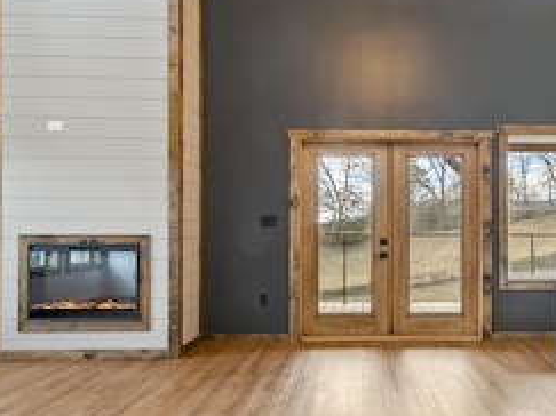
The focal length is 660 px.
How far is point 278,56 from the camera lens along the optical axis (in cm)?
677

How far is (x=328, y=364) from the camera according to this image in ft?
17.9

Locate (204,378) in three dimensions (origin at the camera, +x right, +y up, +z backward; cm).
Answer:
(-52, -129, -505)

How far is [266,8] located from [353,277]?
2.85 meters

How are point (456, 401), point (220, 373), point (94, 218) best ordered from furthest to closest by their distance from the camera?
point (94, 218)
point (220, 373)
point (456, 401)

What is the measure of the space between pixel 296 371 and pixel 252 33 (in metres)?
3.48

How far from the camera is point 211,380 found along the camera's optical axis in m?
4.96

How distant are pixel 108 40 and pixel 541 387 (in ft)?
15.3

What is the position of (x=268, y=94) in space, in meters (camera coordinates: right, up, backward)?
(-0.05, 1.13, -6.76)

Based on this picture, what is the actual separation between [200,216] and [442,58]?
9.53 feet

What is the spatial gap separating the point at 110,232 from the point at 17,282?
35.9 inches

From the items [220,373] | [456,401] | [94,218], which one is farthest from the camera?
[94,218]

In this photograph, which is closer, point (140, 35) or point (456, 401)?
point (456, 401)

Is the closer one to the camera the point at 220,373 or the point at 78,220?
the point at 220,373

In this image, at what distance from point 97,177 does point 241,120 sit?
1.51 m

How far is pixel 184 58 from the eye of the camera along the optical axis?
6.27 m

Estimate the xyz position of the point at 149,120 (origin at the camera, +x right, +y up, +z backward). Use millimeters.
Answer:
(-1084, 768, -6114)

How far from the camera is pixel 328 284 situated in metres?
6.60

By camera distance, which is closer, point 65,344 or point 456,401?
point 456,401

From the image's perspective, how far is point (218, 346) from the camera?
637 centimetres

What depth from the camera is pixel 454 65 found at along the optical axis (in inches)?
257

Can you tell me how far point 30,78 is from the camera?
246 inches

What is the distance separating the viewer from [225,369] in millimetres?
5351
